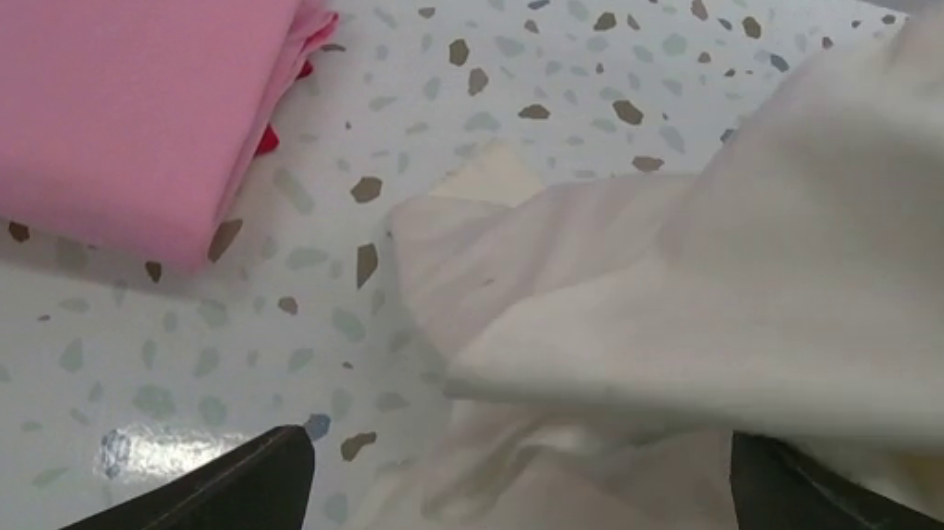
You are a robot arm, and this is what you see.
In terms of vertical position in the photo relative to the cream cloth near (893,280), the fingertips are further down.
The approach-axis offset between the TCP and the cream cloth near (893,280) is 0.016 metres.
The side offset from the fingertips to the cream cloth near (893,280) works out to 0.072 metres to the right.
